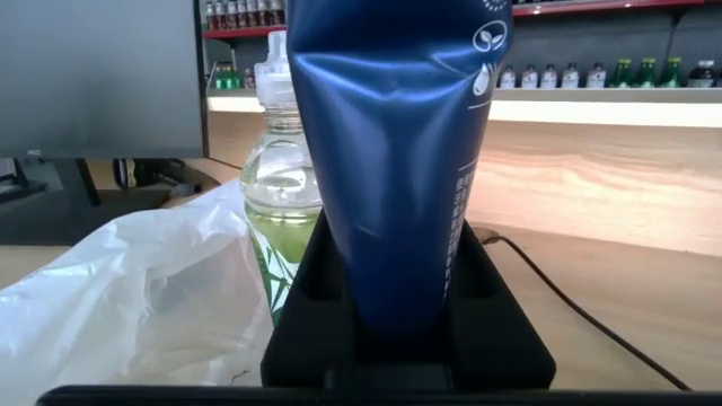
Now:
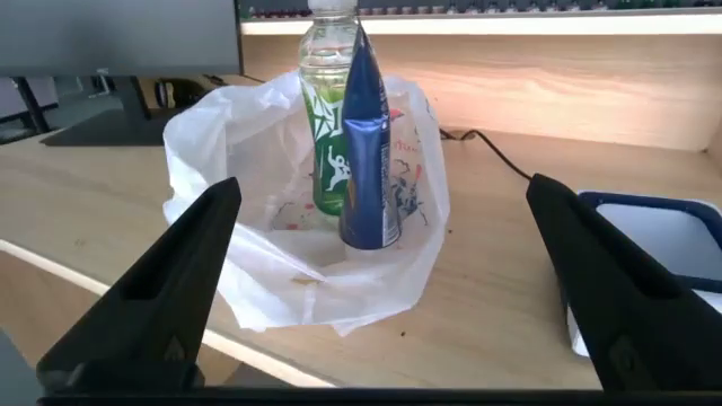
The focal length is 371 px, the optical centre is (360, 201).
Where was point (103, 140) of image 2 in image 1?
[28, 236]
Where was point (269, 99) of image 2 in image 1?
[210, 225]
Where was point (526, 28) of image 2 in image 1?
[570, 112]
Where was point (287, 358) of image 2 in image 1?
out of view
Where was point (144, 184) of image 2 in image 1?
hidden
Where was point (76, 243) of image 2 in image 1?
out of view
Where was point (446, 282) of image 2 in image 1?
out of view
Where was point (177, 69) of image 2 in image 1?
[130, 149]
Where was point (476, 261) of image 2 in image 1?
out of view
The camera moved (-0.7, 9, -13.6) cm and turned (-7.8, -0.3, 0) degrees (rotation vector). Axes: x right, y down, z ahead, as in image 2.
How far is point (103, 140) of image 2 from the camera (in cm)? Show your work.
Match in image 1: (28, 236)
Lens distortion: small
Without the rotation = (28, 236) rotated by (7.8, 0.3, 0) degrees = (33, 185)
Disparity in x = 33 − 103 = -70 px
Pixels from centre = 33 − 360 = -327 px
Depth = (focal length × move right − pixels from centre × move ahead) / disparity = (371 × (-0.7) − (-327) × (-13.6)) / (-70) = (-259.7 − 4447.2) / (-70) = -4706.9 / (-70) = 67.2 cm
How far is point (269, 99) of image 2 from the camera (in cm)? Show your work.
Match in image 1: (210, 225)
Lens distortion: small
Without the rotation = (210, 225) rotated by (7.8, 0.3, 0) degrees = (212, 174)
Disparity in y = 174 − 99 = 75 px
Pixels from centre = 174 − 201 = -27 px
Depth = (focal length × move down − pixels from centre × move ahead) / disparity = (371 × 9 − (-27) × (-13.6)) / 75 = (3339 − 367.2) / 75 = 2971.8 / 75 = 39.6 cm
